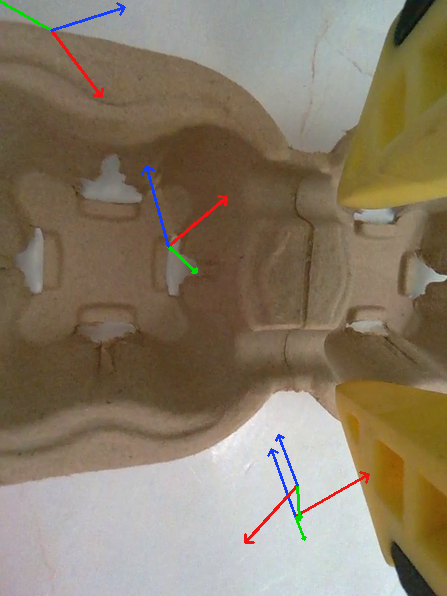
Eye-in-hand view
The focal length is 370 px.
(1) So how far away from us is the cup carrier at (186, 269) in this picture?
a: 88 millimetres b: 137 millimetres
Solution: b
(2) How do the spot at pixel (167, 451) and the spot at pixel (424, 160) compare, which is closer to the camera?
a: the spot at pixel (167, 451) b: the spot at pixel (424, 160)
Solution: b
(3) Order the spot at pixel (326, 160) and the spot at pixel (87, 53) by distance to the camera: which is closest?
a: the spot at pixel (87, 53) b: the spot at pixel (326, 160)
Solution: a
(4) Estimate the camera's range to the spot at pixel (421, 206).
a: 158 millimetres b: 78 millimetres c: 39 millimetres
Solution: a
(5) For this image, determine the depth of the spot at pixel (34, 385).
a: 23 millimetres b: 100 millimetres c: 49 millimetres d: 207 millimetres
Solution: b
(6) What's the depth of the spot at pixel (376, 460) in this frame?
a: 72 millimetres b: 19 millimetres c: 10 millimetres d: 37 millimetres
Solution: a
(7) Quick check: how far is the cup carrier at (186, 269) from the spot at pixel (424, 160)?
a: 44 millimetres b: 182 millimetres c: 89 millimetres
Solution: c
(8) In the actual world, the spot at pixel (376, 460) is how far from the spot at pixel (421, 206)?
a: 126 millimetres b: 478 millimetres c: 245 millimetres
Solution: a
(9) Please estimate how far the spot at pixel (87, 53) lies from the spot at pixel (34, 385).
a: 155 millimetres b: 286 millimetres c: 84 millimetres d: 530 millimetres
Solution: c
